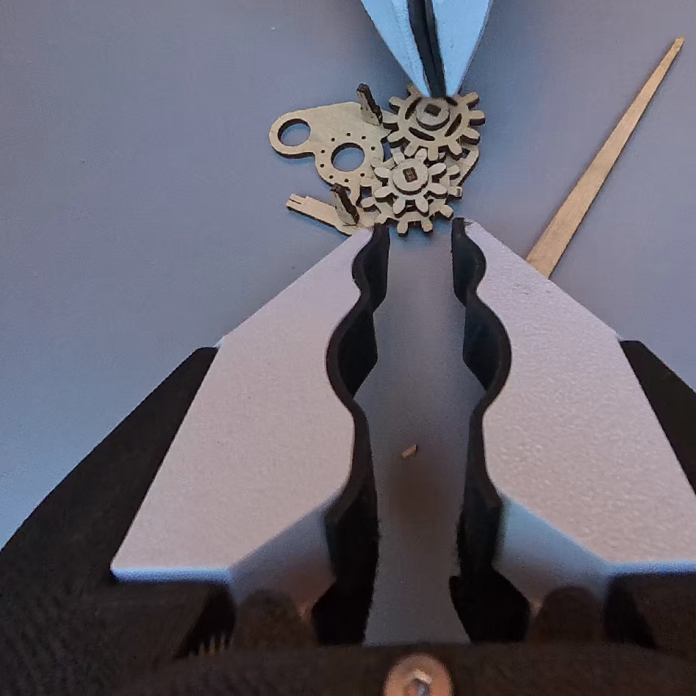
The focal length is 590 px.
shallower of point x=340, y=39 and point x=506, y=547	Point x=506, y=547
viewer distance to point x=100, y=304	183 mm
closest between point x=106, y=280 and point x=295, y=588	Point x=295, y=588
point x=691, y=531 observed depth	65 mm
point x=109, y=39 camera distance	211 mm
